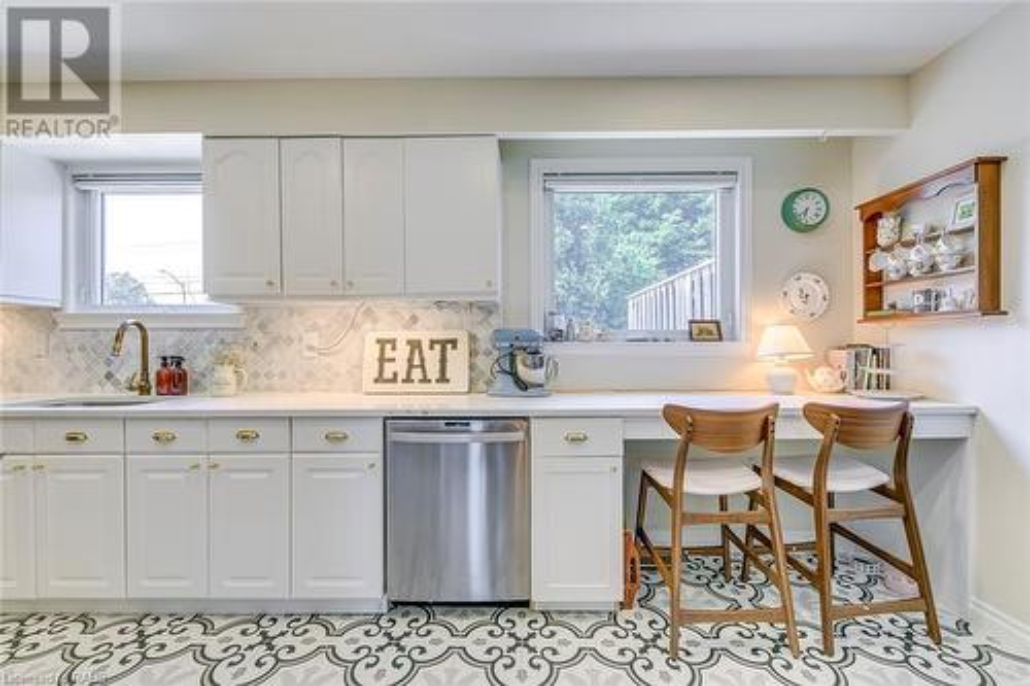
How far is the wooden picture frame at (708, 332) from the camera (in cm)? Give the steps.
Opposite edges: (688, 330), (722, 330)
Physical size ≈ 19.5 cm
Size in pixels = 722 - 688 = 34 px
Focal length ≈ 490 px
Distance from the camera = focal length * physical size / size in pixels = 490 * 19.5 / 34 = 281.0 cm
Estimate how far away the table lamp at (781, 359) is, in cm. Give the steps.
Opposite edges: (784, 323), (784, 394)
Physical size ≈ 36.7 cm
Size in pixels = 394 - 323 = 71 px
Distance from the camera = focal length * physical size / size in pixels = 490 * 36.7 / 71 = 253.3 cm
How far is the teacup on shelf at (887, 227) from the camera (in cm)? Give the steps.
Opposite edges: (888, 212), (888, 247)
Physical size ≈ 17.1 cm
Size in pixels = 247 - 212 = 35 px
Distance from the camera = focal length * physical size / size in pixels = 490 * 17.1 / 35 = 239.4 cm
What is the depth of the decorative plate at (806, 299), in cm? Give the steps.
Opposite edges: (781, 296), (831, 296)
Physical size ≈ 27.7 cm
Size in pixels = 831 - 781 = 50 px
Distance from the camera = focal length * physical size / size in pixels = 490 * 27.7 / 50 = 271.5 cm
